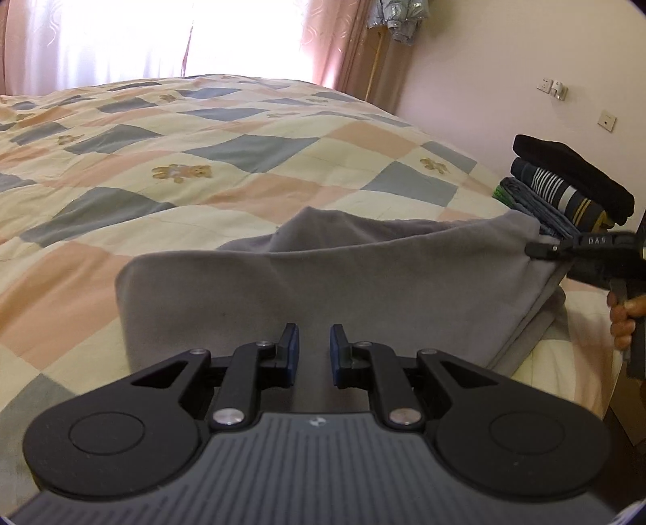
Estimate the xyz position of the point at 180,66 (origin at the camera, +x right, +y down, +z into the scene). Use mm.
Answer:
(-783, -1077, 1303)

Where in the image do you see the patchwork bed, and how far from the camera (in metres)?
(202,162), 0.381 metres

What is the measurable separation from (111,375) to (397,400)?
15.5 centimetres

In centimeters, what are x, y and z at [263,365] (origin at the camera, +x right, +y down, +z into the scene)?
(-1.8, 3.5, 9.2)

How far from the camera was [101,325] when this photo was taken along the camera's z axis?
152mm

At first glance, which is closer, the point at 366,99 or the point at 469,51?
the point at 469,51

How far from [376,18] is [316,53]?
465mm

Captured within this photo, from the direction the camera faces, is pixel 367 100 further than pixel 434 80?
Yes

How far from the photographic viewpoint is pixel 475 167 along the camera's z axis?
67.0 centimetres

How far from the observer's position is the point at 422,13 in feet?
4.191

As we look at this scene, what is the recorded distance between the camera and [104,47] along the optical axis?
97.9 cm

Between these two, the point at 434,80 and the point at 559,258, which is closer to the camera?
the point at 559,258

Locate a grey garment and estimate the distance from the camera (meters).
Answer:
[323,279], 0.178 meters

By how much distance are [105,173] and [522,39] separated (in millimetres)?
1932

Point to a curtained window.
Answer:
(162, 40)

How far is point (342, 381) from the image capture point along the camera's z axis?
96mm

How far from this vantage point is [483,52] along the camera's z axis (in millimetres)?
1278

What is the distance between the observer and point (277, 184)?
1.272 ft

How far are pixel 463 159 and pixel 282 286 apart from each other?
0.702m

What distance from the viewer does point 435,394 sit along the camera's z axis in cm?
7.3
